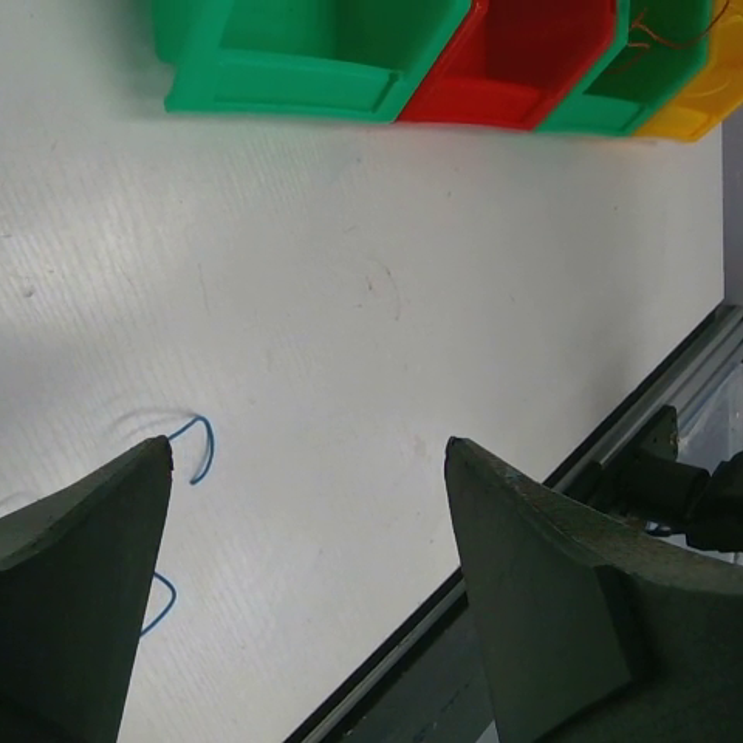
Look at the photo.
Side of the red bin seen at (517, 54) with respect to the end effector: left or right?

right

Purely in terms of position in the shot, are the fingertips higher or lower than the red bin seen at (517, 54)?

lower

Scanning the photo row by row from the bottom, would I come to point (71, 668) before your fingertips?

yes

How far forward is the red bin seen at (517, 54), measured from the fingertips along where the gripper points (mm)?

295

